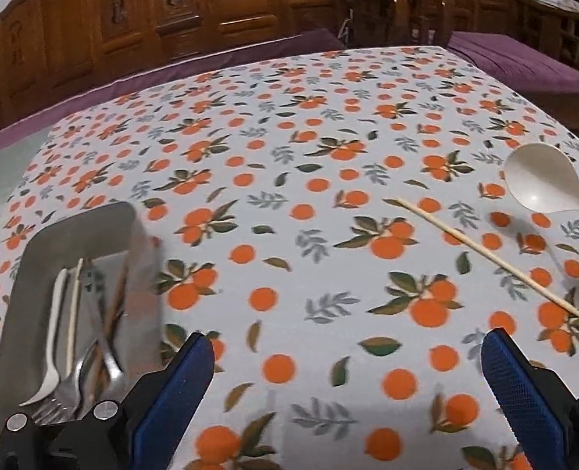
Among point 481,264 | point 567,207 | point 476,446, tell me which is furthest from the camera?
point 481,264

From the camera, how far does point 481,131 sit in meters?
0.40

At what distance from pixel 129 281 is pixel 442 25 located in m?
0.86

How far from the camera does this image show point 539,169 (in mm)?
212

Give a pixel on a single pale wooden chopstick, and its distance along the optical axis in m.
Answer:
[489, 257], 0.257 m

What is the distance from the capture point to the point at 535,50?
38.56 inches

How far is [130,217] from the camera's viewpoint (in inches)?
10.97

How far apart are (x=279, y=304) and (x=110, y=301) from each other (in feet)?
0.47

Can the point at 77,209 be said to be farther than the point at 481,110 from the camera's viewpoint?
No

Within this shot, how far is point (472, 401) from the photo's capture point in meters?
0.18

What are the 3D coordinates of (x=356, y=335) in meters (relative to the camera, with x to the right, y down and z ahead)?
(0.043, 0.067, 0.228)

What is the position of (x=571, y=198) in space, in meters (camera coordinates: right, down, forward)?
(0.199, -0.027, 0.196)

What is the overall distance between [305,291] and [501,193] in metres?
0.22

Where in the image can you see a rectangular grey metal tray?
[30, 260]

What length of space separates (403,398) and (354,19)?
1092 mm

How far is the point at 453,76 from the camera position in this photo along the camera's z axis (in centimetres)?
53.0

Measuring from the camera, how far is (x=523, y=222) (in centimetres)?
27.7

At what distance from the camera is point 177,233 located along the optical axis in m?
0.32

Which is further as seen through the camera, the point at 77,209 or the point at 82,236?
the point at 77,209
